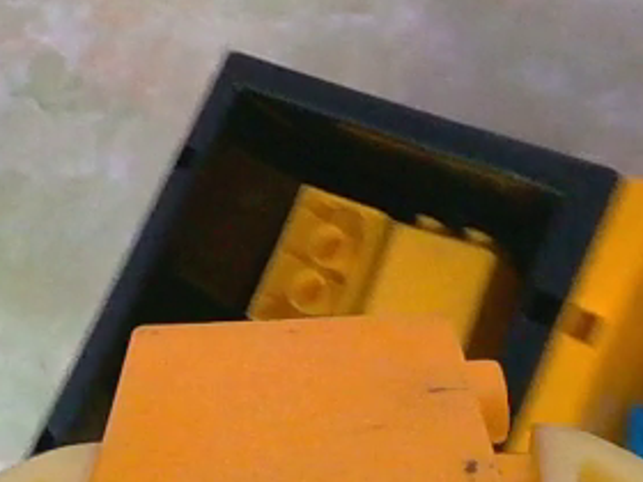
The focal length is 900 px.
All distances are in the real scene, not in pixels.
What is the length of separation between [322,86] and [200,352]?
15.8cm

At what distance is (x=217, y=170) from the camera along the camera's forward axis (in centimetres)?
26.2

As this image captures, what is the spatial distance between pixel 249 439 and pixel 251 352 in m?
0.01

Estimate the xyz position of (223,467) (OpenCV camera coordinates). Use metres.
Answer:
(-0.008, 0.019, 0.079)

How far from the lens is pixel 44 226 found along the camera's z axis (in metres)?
0.39

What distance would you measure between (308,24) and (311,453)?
28.8 cm

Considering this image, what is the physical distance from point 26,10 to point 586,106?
281 millimetres

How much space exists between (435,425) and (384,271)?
0.19m

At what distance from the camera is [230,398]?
0.285 ft

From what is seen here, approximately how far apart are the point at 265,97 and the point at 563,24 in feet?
0.37

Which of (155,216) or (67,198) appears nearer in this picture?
(155,216)

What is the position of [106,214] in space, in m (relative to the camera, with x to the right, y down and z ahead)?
(-0.089, -0.011, 0.371)

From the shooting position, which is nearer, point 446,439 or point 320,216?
point 446,439

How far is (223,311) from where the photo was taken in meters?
0.29

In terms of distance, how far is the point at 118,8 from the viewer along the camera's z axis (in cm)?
40.1

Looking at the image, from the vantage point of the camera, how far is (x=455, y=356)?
0.09 m

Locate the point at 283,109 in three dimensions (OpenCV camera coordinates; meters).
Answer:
(-0.011, -0.038, 0.253)

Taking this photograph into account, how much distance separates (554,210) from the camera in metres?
0.21

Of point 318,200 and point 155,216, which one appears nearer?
point 155,216

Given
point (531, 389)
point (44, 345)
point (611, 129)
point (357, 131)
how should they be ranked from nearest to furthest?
point (531, 389)
point (357, 131)
point (611, 129)
point (44, 345)

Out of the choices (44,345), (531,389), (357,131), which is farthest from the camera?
(44,345)

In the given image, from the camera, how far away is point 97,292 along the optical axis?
1.192 feet

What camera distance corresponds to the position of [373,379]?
0.291 feet
